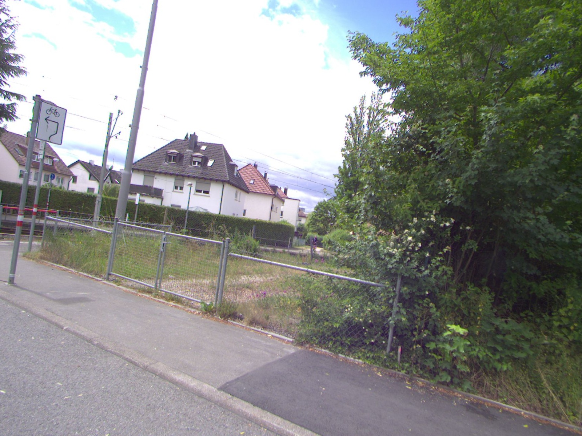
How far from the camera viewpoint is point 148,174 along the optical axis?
4127 cm

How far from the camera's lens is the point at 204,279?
28.6 feet

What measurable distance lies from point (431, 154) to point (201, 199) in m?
38.0

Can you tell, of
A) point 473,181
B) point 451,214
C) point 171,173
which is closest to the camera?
point 473,181

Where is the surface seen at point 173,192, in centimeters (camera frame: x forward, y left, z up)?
(4085, 1337, 274)

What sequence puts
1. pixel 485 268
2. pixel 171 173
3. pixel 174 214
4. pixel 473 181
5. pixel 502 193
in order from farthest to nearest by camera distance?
pixel 171 173, pixel 174 214, pixel 485 268, pixel 502 193, pixel 473 181

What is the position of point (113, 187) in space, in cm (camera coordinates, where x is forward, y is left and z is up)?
(6704, 3320, 551)

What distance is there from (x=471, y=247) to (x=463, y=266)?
0.56 m

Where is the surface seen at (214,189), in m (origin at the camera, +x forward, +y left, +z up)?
(40.36, 8.60, 3.08)

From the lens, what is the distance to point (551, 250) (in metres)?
4.31

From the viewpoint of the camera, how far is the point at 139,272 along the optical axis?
7534 mm

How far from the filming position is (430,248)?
4.84 metres

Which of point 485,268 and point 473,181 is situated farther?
point 485,268

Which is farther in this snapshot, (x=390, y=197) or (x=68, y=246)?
(x=68, y=246)

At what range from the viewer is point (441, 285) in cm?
416

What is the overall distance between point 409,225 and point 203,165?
3957cm

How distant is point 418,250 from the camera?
423 centimetres

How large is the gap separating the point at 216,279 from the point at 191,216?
70.7 feet

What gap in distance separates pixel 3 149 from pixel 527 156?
62825 mm

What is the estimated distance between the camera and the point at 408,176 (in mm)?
4903

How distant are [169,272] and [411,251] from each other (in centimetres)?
594

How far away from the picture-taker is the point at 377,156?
455 centimetres
